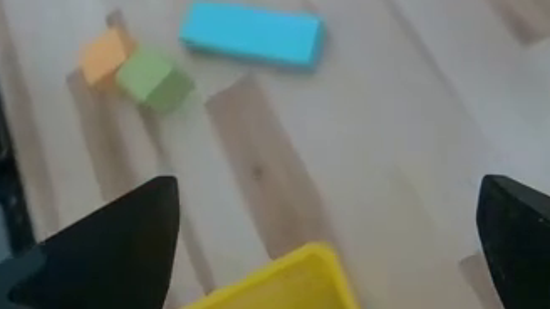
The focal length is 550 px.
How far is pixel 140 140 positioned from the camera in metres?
0.357

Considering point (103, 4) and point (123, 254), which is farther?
point (103, 4)

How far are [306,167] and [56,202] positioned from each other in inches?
6.83

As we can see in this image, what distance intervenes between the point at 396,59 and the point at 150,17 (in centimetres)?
17.5

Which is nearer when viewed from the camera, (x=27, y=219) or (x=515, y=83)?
(x=515, y=83)

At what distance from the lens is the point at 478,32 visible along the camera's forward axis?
0.299 metres

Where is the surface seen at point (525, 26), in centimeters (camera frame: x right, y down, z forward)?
(13.7, -7.0, 29.2)

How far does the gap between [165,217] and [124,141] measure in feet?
0.905

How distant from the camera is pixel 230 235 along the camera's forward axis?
32.3 centimetres

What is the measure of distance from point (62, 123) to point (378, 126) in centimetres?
21.9

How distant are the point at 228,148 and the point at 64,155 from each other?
0.122 metres

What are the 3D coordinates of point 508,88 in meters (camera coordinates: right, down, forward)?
(0.125, -0.036, 0.288)

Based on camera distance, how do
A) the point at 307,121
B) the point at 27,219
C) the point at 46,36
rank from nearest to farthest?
1. the point at 307,121
2. the point at 27,219
3. the point at 46,36

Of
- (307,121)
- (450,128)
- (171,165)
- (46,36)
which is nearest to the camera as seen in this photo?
(450,128)

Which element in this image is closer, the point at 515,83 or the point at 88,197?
the point at 515,83

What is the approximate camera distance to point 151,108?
1.178 feet

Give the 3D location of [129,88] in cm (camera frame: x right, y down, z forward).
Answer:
(-8.8, -4.1, 33.2)

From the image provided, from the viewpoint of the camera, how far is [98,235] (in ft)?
0.259

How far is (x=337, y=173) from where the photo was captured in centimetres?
30.9

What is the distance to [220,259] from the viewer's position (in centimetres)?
32.2

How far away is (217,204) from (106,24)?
0.529 feet

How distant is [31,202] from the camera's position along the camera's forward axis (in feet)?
1.230

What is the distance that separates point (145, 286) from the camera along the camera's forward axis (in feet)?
0.291
